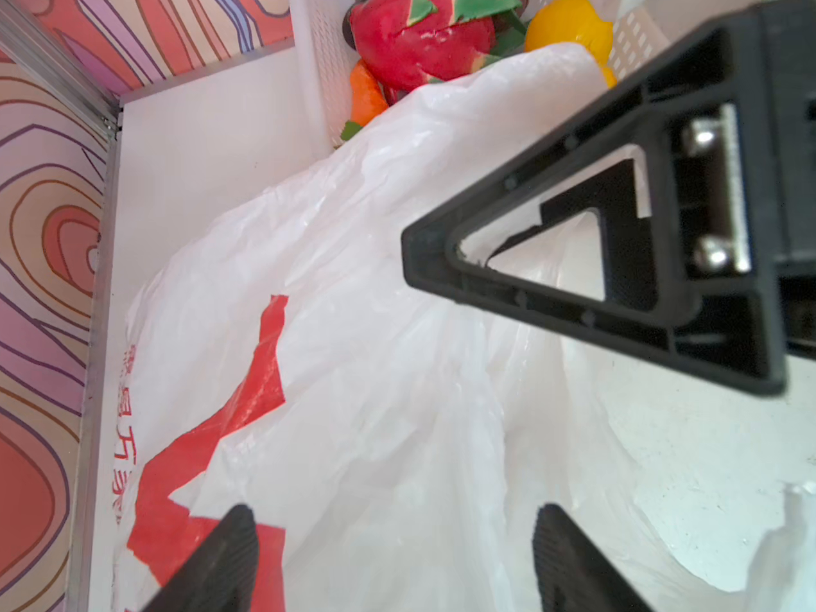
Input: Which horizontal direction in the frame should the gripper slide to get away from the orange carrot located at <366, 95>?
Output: Right.
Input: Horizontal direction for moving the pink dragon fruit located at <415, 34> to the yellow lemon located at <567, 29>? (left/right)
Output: Right.
